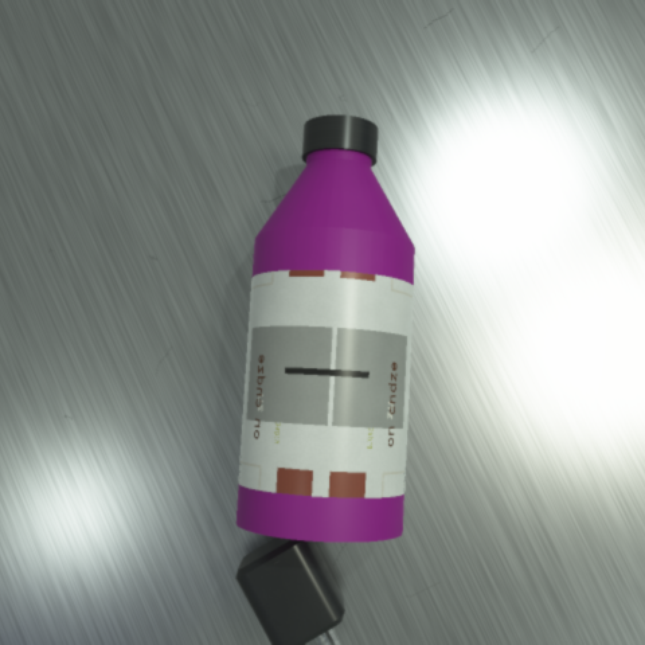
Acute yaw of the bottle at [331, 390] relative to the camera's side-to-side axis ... 87 degrees
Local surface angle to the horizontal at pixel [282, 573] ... 0 degrees
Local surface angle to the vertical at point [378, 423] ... 54 degrees
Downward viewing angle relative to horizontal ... 84 degrees
